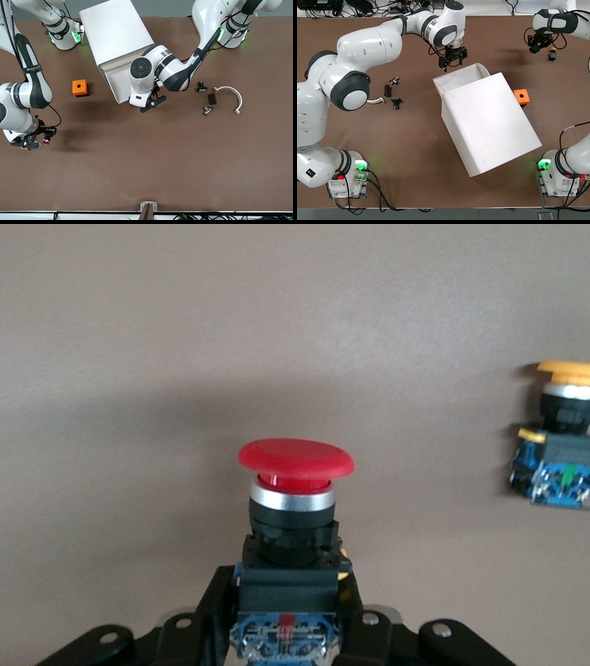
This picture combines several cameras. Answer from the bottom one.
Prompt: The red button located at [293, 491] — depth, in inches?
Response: 5 in

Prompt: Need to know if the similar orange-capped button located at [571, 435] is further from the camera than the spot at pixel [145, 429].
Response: Nope

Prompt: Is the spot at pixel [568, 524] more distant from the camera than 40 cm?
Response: Nope

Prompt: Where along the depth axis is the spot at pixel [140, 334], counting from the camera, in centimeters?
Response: 23 cm

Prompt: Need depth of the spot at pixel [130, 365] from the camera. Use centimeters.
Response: 23 cm

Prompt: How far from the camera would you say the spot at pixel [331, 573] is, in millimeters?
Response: 129 mm

